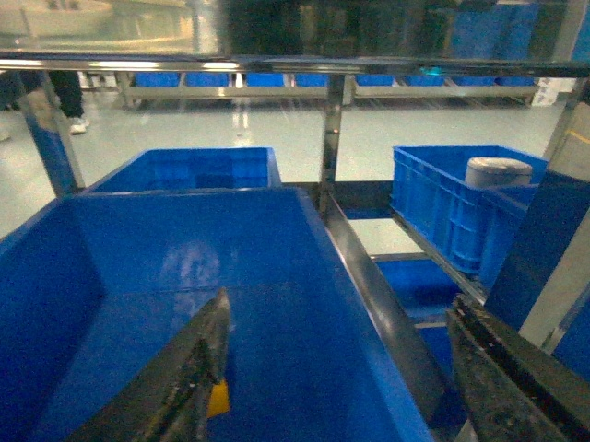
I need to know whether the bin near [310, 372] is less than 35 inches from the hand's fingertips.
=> Yes.
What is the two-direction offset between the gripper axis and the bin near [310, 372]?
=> Right by 0.1 inches and down by 12.3 inches.
